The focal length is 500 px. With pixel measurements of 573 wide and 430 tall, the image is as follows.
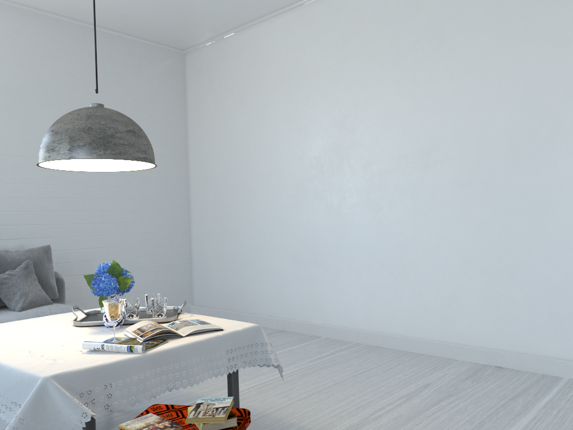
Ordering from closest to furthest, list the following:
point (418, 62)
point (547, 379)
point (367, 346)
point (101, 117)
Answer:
point (101, 117) < point (547, 379) < point (418, 62) < point (367, 346)

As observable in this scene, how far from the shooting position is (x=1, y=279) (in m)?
4.59

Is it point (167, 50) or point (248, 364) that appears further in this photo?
point (167, 50)

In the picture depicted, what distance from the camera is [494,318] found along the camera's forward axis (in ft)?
13.7

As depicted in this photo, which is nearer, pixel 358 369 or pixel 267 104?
pixel 358 369

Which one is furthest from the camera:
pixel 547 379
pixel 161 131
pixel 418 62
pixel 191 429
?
pixel 161 131

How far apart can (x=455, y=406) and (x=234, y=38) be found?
4.93m

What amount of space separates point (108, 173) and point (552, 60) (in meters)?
4.83

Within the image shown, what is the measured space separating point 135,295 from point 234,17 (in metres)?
3.61

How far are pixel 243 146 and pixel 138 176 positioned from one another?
4.69 ft

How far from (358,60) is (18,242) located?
4.05 m

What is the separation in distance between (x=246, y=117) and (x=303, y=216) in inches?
59.7

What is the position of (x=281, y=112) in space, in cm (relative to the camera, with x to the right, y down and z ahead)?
(-5, -129, 573)

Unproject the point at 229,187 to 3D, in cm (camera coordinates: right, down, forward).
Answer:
(-73, -46, 636)

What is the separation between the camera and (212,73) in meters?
6.54

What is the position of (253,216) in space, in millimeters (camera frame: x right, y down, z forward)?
(-409, -93, 6088)

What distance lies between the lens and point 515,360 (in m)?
4.04

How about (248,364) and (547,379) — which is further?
(547,379)

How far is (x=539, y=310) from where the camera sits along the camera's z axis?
3.93 metres

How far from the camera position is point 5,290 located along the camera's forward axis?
14.9ft

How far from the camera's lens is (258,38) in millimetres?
5955

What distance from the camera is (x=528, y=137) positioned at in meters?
3.95

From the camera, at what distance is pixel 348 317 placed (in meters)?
5.17
